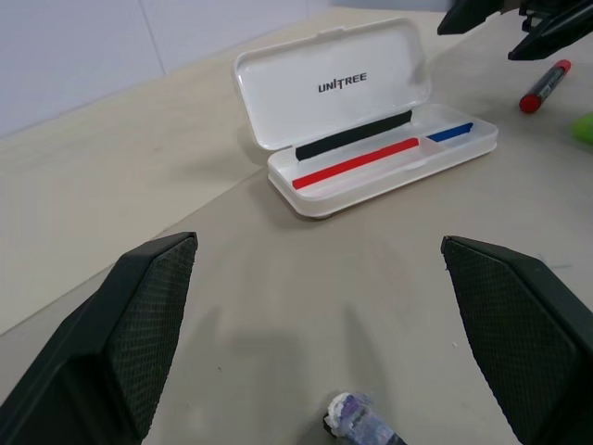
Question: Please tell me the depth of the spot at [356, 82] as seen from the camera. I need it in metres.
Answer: 0.319 m

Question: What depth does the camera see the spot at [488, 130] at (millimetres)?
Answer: 294 mm

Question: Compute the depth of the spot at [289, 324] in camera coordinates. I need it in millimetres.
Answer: 194 mm

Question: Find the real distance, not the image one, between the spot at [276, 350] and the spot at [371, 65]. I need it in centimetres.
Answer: 25.6 cm

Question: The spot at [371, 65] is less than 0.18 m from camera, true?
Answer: no

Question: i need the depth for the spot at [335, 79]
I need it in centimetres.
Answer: 31.2 cm

